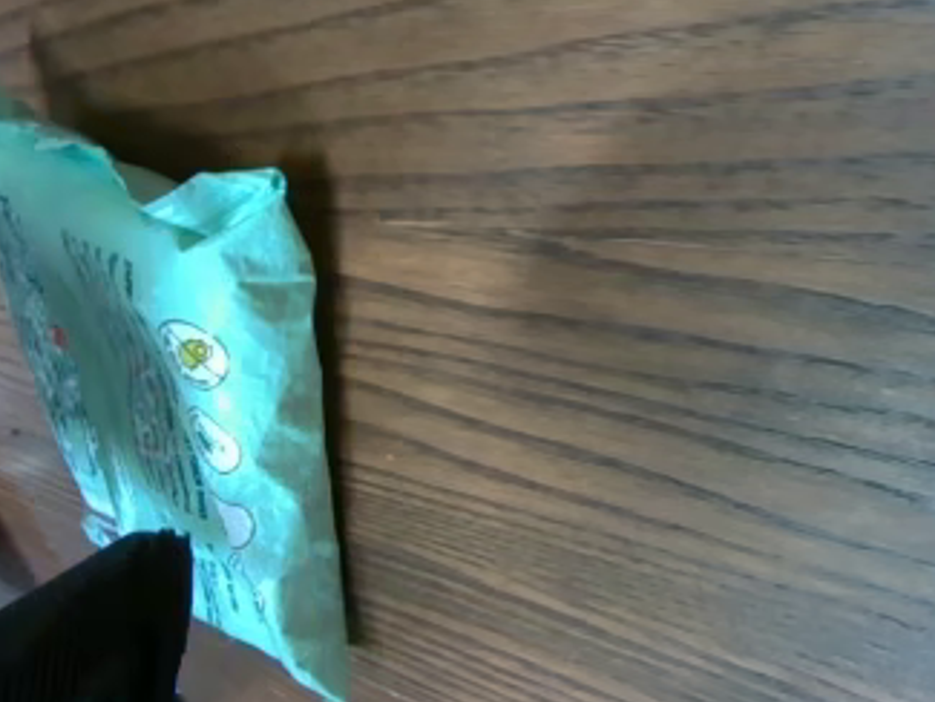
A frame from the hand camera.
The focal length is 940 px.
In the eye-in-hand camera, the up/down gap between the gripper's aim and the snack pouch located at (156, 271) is 0.005 m up.
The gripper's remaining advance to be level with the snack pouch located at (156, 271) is 0.061 m.
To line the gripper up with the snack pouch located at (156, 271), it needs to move 0.068 m to the left.
